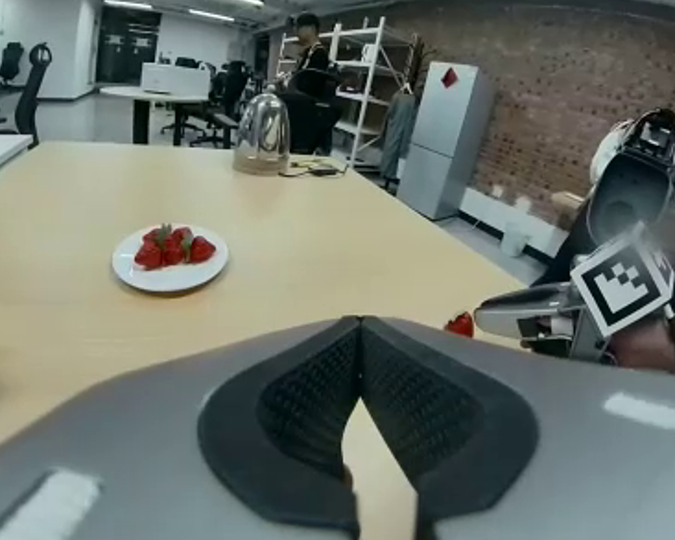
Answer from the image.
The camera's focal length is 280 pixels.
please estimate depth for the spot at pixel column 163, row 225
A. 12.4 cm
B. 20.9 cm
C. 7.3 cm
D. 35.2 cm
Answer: D
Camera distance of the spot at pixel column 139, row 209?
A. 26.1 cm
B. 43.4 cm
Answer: B
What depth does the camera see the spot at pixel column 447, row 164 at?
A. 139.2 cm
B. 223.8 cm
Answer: B
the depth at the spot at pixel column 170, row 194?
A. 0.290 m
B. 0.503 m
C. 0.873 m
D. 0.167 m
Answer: B
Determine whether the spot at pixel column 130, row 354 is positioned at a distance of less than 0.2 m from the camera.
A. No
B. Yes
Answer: A
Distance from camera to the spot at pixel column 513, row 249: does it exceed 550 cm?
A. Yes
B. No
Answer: B
